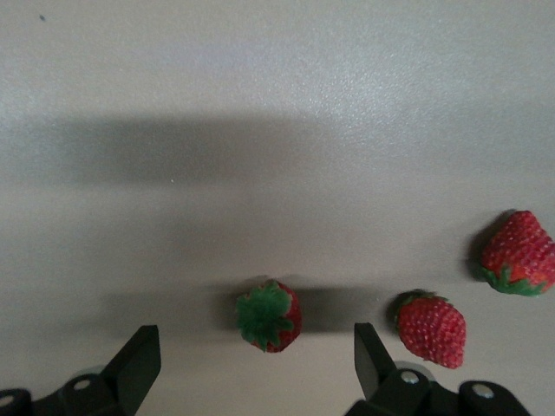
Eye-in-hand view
From where the camera sits, does the spot at pixel (110,21) lie nearer than the spot at pixel (481,290)? Answer: Yes.
Guess how far the spot at pixel (27,81) is from the lens. (Unit: centimetres) Answer: Roughly 14.5 centimetres.
What's the camera depth reading for the spot at pixel (470,92), in centimetres? Answer: Roughly 14.8 centimetres.
Find the distance between the spot at pixel (343,146) and the camera. (Unit: centimetres) Answer: Roughly 15.3 centimetres.
the depth at the spot at pixel (391,75), in centimetres? Answer: Roughly 14.6 centimetres.
Depth of the spot at pixel (287,152) from the viewer, in centimetres? Answer: Roughly 15.4 centimetres.
